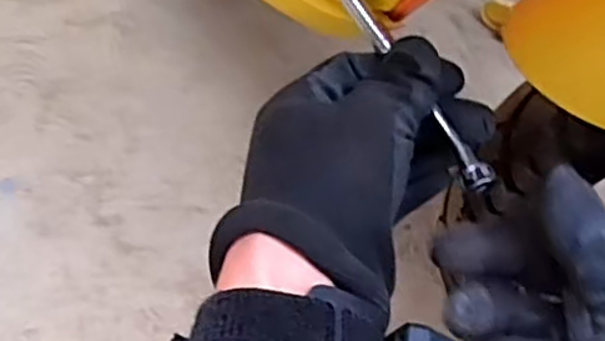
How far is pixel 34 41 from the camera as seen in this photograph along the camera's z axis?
1.970 ft

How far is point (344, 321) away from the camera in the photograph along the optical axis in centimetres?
23.1

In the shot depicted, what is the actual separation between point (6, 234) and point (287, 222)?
368 millimetres

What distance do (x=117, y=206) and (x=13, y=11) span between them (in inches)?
7.38

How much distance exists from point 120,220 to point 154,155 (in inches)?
2.27

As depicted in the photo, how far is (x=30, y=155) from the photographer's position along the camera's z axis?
1.858ft

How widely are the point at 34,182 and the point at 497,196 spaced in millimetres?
352

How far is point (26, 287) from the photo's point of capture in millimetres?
532

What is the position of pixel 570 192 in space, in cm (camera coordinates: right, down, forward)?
(10.1, 0.9, 29.1)

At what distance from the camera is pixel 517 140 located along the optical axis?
0.348 meters

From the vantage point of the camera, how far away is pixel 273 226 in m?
0.244

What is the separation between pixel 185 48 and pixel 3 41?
5.70 inches

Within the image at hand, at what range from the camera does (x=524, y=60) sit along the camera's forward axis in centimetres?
31.0

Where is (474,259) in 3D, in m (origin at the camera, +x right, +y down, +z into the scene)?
(0.072, 0.038, 0.321)

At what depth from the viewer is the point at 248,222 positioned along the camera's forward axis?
0.814ft

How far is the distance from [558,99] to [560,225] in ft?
0.168

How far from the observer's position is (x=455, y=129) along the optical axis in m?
0.320

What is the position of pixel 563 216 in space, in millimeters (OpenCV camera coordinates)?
(97, 18, 288)
